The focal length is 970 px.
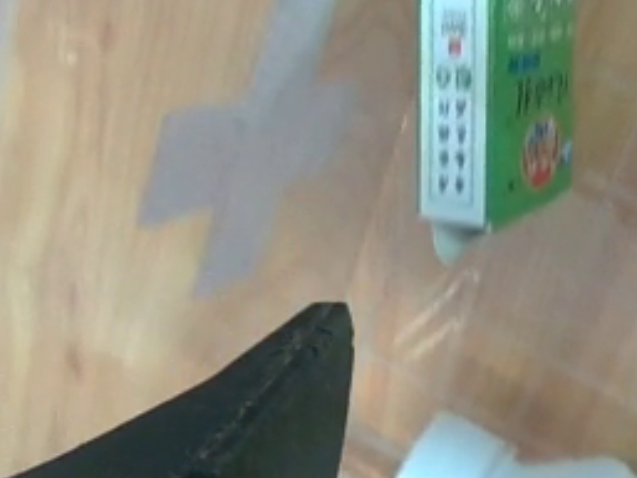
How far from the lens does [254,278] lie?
261 millimetres

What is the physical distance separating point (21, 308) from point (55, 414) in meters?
0.034

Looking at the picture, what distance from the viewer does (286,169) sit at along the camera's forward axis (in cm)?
24.5

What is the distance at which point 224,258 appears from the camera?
0.263 m

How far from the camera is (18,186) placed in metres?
0.292

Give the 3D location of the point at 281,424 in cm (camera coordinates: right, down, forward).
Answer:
(-0.4, 2.0, 10.7)

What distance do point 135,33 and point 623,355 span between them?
145mm

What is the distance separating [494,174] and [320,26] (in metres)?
0.072

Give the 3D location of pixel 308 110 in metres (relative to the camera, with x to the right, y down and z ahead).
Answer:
(-0.002, -0.031, 0.237)

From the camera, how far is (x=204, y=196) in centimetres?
26.1

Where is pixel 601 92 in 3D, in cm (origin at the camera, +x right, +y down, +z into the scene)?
(6.0, -3.1, 19.9)

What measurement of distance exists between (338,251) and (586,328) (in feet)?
0.213

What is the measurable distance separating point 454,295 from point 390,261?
0.018 metres

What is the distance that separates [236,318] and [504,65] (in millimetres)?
122

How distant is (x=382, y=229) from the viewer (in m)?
0.236

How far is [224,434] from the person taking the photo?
0.096m

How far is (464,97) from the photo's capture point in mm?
173

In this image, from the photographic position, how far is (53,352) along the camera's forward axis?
30.5cm
